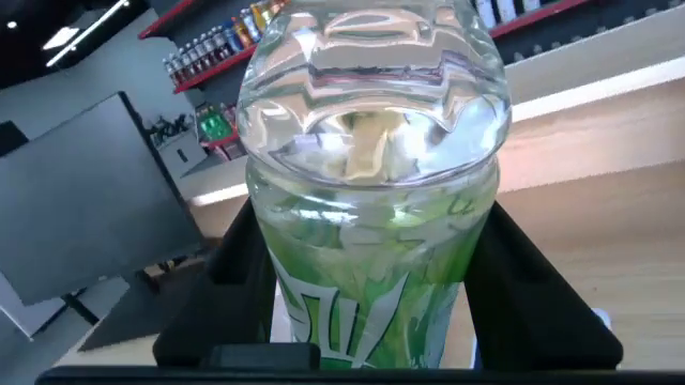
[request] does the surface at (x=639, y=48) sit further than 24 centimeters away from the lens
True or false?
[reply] True.
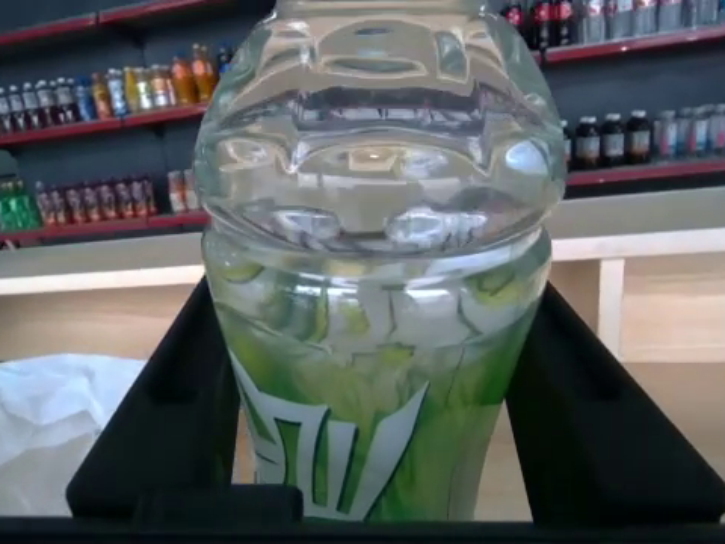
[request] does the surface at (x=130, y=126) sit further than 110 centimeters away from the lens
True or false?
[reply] True.
